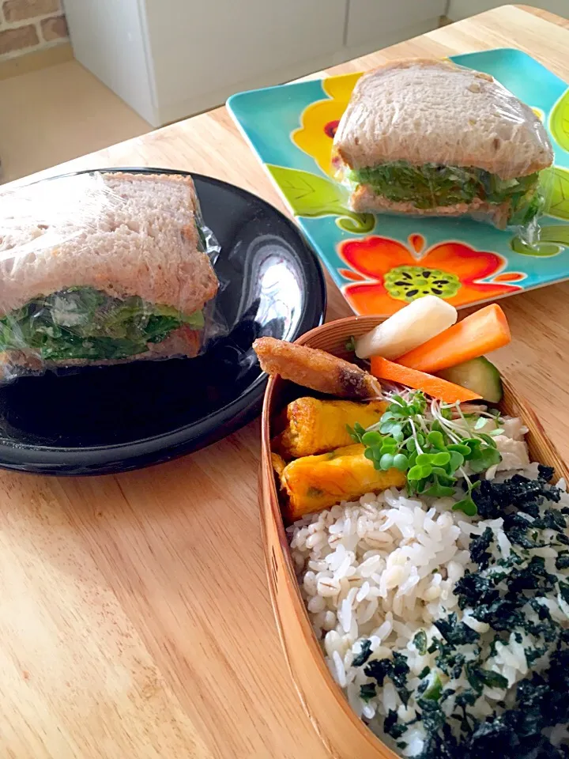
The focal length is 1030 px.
| the pickled white radish depth value | 0.43 m |
| the pickled white radish long side | 0.05 m |
| camera-to-cucumber slice at pixel x=476, y=378 distance | 0.42 m |
